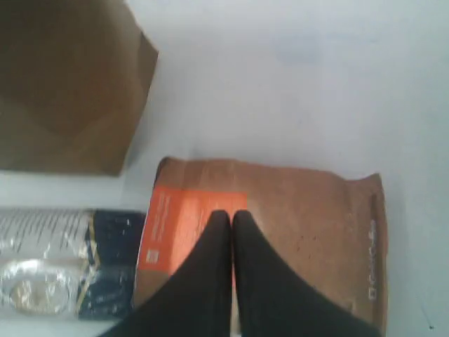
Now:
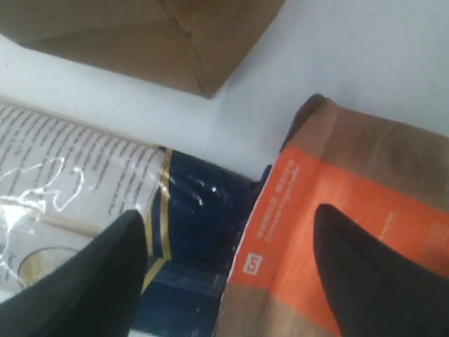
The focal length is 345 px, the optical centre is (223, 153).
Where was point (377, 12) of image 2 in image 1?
[203, 107]
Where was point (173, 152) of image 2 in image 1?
[96, 208]
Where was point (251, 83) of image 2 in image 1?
[140, 161]
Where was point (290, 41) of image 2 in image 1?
[158, 133]
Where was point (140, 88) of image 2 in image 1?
[74, 179]
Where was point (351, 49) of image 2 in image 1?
[193, 129]
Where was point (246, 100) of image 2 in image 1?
[139, 170]
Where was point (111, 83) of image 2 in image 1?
[56, 181]
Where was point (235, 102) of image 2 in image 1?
[132, 173]
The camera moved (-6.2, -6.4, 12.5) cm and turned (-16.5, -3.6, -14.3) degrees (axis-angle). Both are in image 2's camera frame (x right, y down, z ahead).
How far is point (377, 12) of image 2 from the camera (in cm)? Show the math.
Same point in image 1: (203, 107)
Lens distortion: small
Without the rotation = (203, 107) rotated by (16.5, 3.6, 14.3) degrees = (250, -1)
Disparity in x = 250 - 377 = -127 px
Pixels from centre = 250 - 223 = 27 px
Depth = (focal length × move right - pixels from centre × move ahead) / disparity = (345 × (-6.2) - 27 × 12.5) / (-127) = (-2139 - 337.5) / (-127) = -2476.5 / (-127) = 19.5 cm
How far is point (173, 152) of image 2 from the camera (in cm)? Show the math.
Same point in image 1: (96, 208)
Lens distortion: small
Without the rotation = (96, 208) rotated by (16.5, 3.6, 14.3) degrees = (122, 79)
Disparity in y = 79 - 152 = -73 px
Pixels from centre = 79 - 153 = -74 px
Depth = (focal length × move down - pixels from centre × move ahead) / disparity = (345 × (-6.4) - (-74) × 12.5) / (-73) = (-2208 - (-925)) / (-73) = -1283 / (-73) = 17.6 cm
